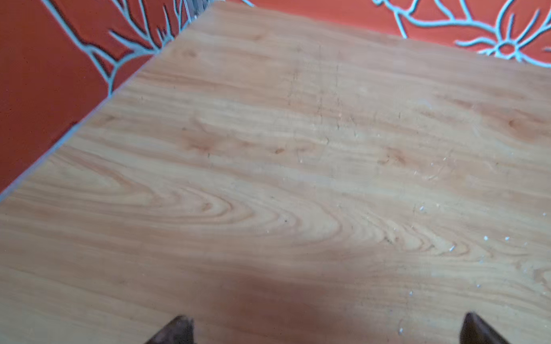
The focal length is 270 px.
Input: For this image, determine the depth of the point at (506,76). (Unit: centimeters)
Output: Approximately 32.7 centimeters.
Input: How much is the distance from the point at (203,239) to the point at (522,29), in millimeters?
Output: Approximately 513 millimeters.
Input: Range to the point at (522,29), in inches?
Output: Approximately 13.8 inches.
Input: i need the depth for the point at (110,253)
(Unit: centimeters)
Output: Approximately 20.2 centimeters.
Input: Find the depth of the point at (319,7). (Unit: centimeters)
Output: Approximately 43.4 centimeters.
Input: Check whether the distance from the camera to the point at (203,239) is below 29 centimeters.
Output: Yes.
